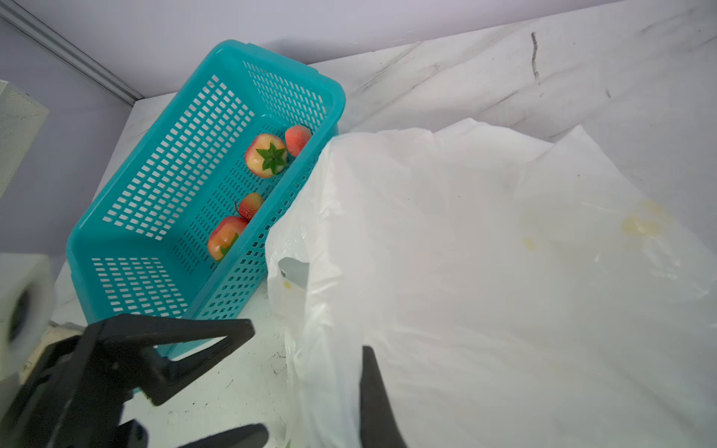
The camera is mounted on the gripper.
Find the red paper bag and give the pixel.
I don't see a red paper bag.

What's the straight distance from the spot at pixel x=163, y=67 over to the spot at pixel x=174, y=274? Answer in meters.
Roughly 0.434 meters.

